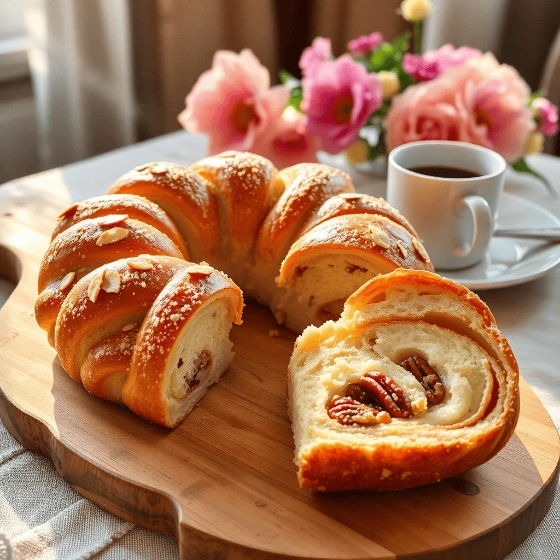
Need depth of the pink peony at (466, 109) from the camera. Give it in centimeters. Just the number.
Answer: 75.0
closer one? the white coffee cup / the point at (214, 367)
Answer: point at (214, 367)
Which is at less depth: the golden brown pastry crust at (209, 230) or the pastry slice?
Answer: pastry slice
